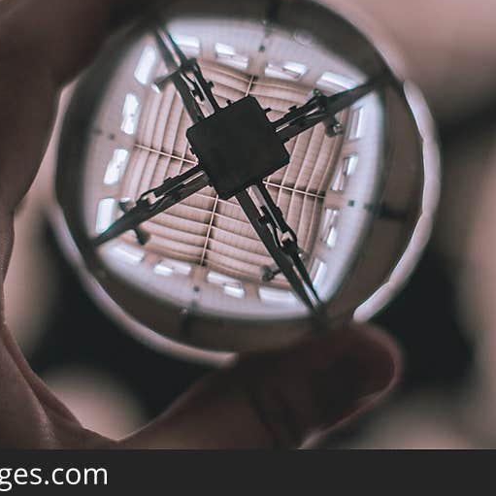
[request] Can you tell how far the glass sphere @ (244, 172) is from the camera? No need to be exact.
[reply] About 18 centimetres
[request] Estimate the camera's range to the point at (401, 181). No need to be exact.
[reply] About 20 centimetres
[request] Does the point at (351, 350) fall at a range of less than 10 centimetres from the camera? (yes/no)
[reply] No
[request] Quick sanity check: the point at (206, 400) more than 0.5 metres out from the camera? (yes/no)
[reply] No
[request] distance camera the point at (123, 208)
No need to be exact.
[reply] About 19 centimetres
